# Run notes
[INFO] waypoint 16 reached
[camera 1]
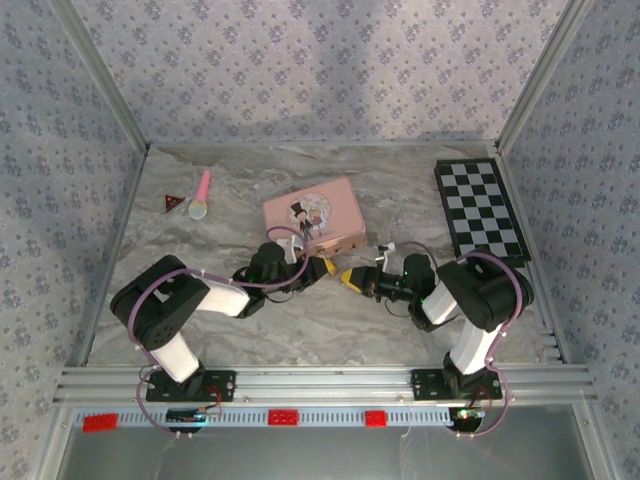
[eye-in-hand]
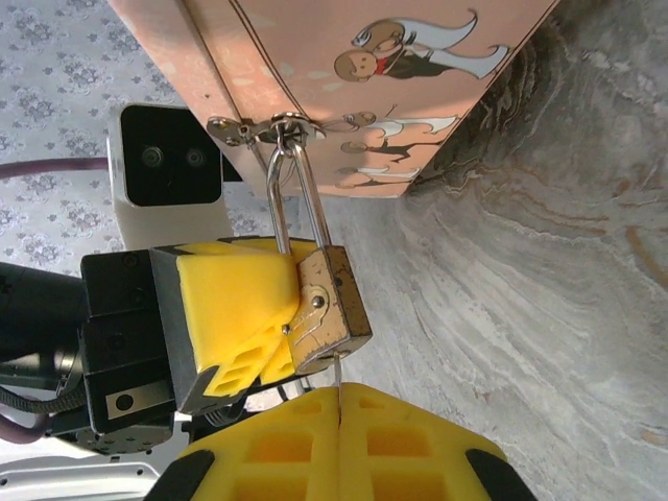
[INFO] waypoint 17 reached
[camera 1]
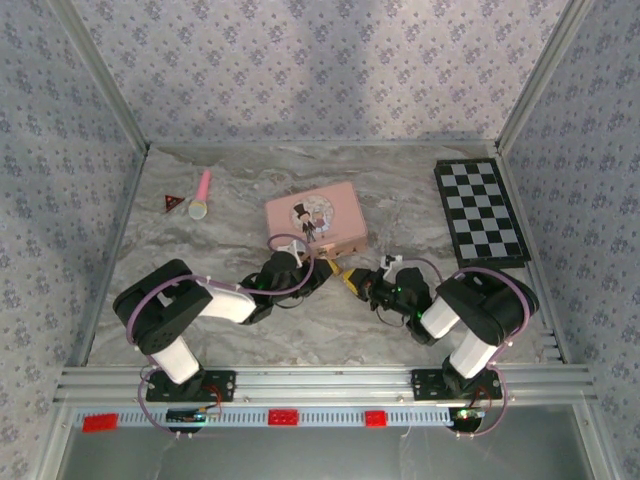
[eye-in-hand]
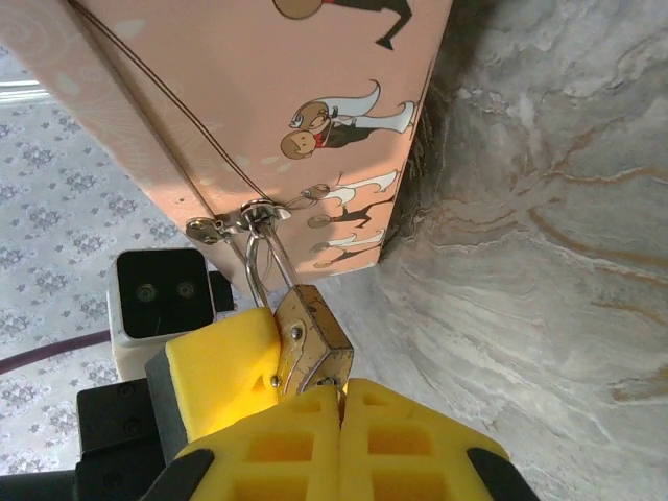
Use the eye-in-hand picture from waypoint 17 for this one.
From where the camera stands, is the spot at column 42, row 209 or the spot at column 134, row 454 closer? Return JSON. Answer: {"value": "spot at column 134, row 454"}
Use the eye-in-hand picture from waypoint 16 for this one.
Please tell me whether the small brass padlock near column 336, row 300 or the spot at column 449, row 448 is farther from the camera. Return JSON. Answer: {"value": "small brass padlock near column 336, row 300"}
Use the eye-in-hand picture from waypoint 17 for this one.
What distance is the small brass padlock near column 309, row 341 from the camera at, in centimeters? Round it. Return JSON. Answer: {"value_cm": 10}
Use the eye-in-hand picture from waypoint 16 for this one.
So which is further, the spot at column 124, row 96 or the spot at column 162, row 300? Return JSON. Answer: {"value": "spot at column 124, row 96"}
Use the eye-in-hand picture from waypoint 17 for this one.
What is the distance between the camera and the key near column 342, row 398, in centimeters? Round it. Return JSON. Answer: {"value_cm": 8}
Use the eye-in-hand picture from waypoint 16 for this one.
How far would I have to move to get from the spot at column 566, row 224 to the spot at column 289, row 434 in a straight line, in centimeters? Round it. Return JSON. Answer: {"value_cm": 10}
